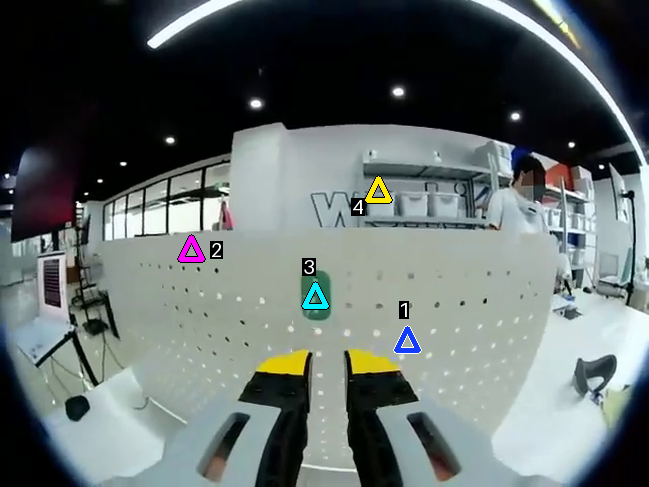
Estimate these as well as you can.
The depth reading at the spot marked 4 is 97.8 in.
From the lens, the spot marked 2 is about 7.7 in away.
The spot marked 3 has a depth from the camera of 7.0 in.
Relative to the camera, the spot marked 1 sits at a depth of 6.7 in.
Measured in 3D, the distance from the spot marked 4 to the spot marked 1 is 99.1 in.
